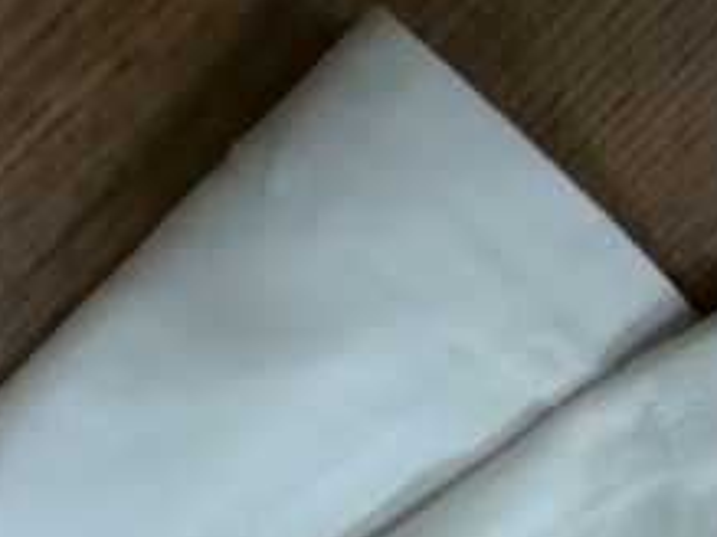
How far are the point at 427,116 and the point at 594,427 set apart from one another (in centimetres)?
5.2

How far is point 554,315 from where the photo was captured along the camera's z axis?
5.79 inches

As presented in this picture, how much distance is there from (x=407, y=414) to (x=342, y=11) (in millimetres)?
55

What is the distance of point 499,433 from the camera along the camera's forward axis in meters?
0.152

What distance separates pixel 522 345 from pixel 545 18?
4.4cm

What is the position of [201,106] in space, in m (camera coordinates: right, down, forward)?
(-0.019, -0.019, 0.134)

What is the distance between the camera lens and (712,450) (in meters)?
0.157

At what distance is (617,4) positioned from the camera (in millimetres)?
136

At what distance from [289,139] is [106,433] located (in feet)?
0.154

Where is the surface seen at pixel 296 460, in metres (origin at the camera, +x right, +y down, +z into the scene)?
(-0.008, 0.027, 0.149)

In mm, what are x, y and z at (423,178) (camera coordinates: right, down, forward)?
(9, -11, 138)

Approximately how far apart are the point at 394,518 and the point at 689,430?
46 millimetres

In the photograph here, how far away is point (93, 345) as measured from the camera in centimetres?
14.1

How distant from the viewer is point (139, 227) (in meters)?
0.138

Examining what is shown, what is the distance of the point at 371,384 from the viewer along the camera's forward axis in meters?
0.147

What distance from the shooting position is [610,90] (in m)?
0.139

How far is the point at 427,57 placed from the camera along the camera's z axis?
13.4 centimetres

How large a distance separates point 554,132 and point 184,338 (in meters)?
0.056
